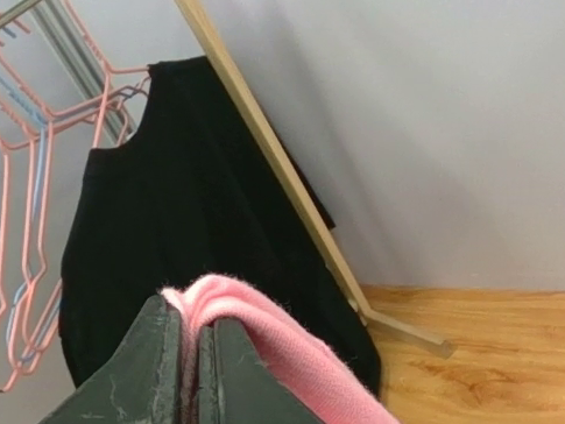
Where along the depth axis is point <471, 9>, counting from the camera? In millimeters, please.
729 mm.
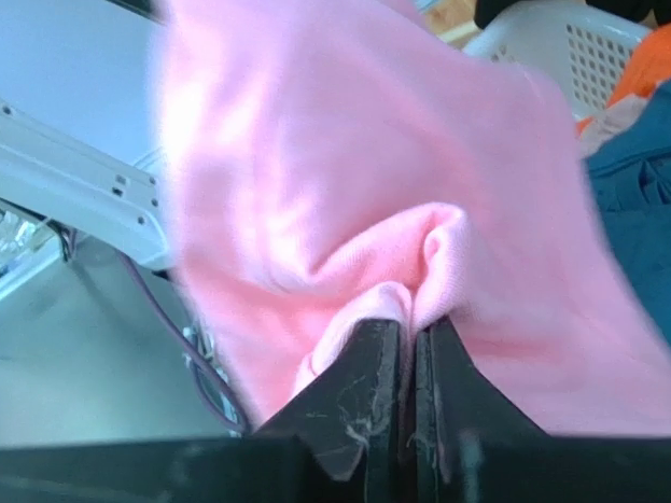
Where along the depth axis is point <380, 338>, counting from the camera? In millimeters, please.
118 mm.
